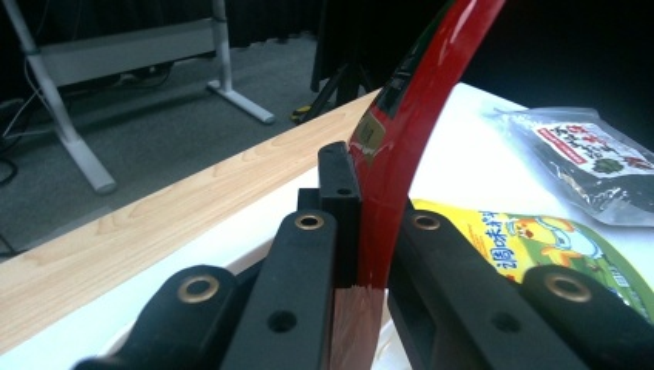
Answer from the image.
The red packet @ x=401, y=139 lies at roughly 0.07 m from the camera.
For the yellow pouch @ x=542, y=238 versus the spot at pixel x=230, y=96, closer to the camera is the yellow pouch @ x=542, y=238.
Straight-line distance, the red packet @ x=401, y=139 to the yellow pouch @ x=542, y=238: 0.29 m.
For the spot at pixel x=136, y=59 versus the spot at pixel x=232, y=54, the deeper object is the spot at pixel x=232, y=54.
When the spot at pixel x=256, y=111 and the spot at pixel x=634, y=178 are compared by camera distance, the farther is the spot at pixel x=256, y=111.
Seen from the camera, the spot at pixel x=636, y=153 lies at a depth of 0.41 m.
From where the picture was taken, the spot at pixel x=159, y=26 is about 1.52 m away.
